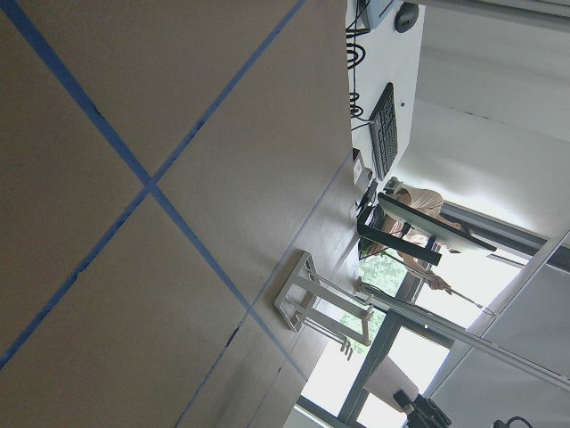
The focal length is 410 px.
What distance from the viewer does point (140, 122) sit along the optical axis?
0.362 metres

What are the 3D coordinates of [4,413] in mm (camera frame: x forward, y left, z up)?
(354, 242, -170)

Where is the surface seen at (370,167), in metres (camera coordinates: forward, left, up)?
(1.466, -0.303, 0.174)

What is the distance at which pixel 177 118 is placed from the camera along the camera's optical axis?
399mm

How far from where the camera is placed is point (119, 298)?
427 millimetres

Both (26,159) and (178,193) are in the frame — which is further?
(178,193)

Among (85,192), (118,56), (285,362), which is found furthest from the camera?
(285,362)

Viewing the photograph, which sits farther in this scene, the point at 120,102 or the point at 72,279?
the point at 72,279

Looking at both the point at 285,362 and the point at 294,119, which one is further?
the point at 285,362

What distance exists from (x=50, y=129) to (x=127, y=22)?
100 millimetres

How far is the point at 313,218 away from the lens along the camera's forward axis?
842 mm

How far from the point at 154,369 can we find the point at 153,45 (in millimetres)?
396

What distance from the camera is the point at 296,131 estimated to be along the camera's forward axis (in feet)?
2.051

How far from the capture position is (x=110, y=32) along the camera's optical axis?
30.6 cm

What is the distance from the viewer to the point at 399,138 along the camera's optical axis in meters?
1.649

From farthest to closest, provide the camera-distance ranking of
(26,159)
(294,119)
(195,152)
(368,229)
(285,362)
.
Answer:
(368,229) > (285,362) > (294,119) > (195,152) > (26,159)

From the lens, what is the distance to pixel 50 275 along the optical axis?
0.342 metres

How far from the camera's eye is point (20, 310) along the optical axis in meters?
0.330

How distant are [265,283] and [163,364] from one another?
0.818 ft

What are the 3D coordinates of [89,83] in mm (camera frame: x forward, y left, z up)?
(306, 145, 99)

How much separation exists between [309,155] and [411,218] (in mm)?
547

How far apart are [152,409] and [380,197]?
0.760 meters

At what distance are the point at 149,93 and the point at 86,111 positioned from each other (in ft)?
0.201
